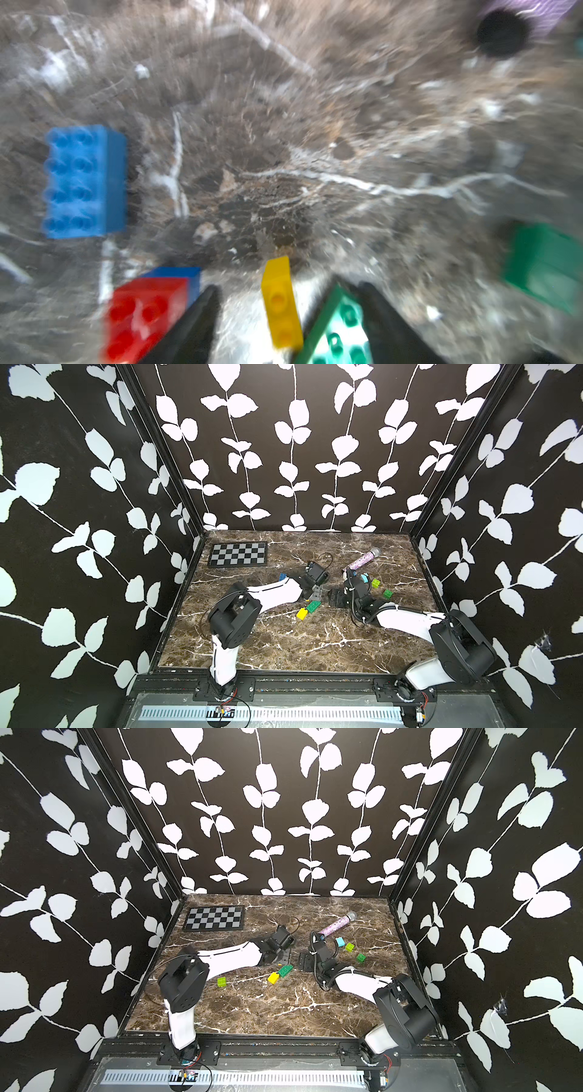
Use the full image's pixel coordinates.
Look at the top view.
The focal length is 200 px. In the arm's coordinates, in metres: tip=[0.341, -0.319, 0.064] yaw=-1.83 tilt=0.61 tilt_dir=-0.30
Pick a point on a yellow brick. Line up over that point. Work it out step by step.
Yellow brick: pixel (280, 303)
Where the gripper would land: (286, 284)
Gap right in the image ~ -0.003 m
Gap up in the image ~ -0.008 m
Image right, in the arm's axes = (cos(yaw), sin(yaw)) = (cos(-1.83), sin(-1.83)) = (-0.256, -0.967)
Image up, in the arm's axes = (-sin(yaw), cos(yaw)) = (0.967, -0.256)
Move = gap right * image right + gap up * image up = -0.003 * (-0.256, -0.967) + (-0.008) * (0.967, -0.256) = (-0.007, 0.005) m
Goal = tip + move = (0.341, -0.319) + (-0.007, 0.005) = (0.334, -0.314) m
Length of the move = sqrt((-0.007)**2 + 0.005**2) = 0.009 m
Lined up already (within 0.02 m)? 0.009 < 0.02, so yes
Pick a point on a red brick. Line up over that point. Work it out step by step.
Red brick: pixel (142, 308)
Where the gripper would land: (286, 284)
Gap right in the image ~ -0.072 m
Gap up in the image ~ -0.010 m
Image right, in the arm's axes = (cos(yaw), sin(yaw)) = (cos(-1.83), sin(-1.83)) = (-0.256, -0.967)
Image up, in the arm's axes = (-sin(yaw), cos(yaw)) = (0.967, -0.256)
Move = gap right * image right + gap up * image up = -0.072 * (-0.256, -0.967) + (-0.010) * (0.967, -0.256) = (0.009, 0.072) m
Goal = tip + move = (0.341, -0.319) + (0.009, 0.072) = (0.350, -0.247) m
Length of the move = sqrt(0.009**2 + 0.072**2) = 0.073 m
Lined up already (within 0.02 m)? 0.073 >= 0.02, so no
